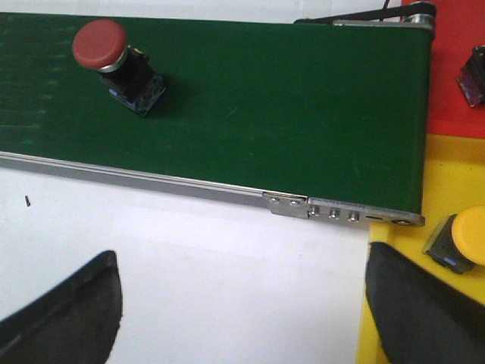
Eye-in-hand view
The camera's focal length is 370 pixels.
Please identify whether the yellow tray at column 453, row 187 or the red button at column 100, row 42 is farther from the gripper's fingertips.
yellow tray
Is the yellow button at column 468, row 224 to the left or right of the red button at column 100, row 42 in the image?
right
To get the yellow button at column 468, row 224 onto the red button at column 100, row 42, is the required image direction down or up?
up
